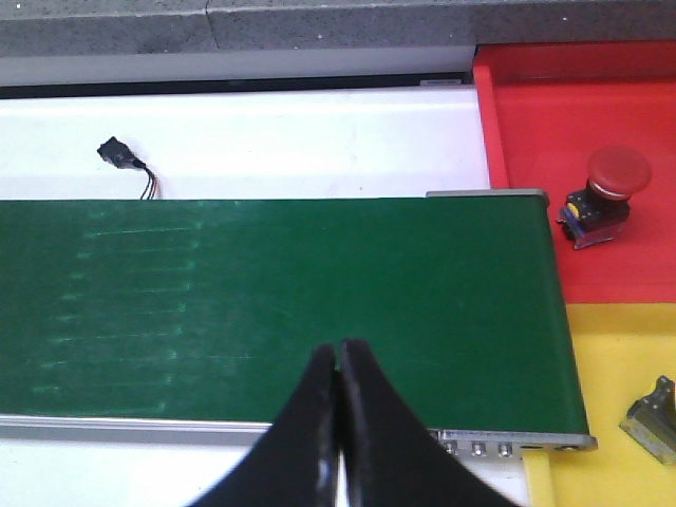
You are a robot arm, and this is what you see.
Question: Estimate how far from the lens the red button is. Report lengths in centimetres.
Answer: 32.6 cm

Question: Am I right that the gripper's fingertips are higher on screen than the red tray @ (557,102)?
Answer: No

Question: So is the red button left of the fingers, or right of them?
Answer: Right

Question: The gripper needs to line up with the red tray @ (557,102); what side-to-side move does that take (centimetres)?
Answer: Right: 19.3 cm

